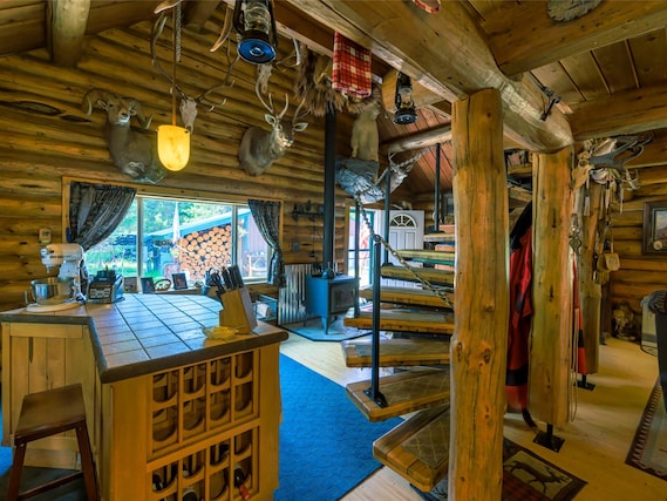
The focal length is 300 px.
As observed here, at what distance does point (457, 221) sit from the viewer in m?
1.58

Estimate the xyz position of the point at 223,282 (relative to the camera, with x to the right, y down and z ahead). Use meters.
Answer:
(-0.62, 0.18, 1.72)

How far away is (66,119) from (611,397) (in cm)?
651

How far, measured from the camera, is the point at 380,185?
19.9 feet

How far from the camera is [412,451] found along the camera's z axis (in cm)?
181

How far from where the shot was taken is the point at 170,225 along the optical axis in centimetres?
434

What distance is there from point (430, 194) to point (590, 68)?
5.07 metres

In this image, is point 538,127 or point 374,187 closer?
point 538,127

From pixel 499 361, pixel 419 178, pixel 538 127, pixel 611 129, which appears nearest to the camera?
pixel 499 361

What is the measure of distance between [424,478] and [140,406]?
143cm

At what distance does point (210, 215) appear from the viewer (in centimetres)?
470

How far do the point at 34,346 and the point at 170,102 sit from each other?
3358 mm

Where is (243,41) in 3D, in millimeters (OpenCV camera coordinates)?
(-410, -953, 1392)

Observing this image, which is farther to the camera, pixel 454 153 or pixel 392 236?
pixel 392 236

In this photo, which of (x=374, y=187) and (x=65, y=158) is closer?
(x=65, y=158)

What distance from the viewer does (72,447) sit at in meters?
2.01

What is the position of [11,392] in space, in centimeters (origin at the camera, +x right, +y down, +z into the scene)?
(-212, 93, 202)

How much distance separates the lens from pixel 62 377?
200 cm

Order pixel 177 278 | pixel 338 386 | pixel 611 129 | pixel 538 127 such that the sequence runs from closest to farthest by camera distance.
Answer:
1. pixel 538 127
2. pixel 611 129
3. pixel 338 386
4. pixel 177 278

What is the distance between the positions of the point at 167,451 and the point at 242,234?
3.90 m

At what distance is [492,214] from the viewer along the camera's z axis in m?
1.50

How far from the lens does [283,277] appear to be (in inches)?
204

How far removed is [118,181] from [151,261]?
1096mm
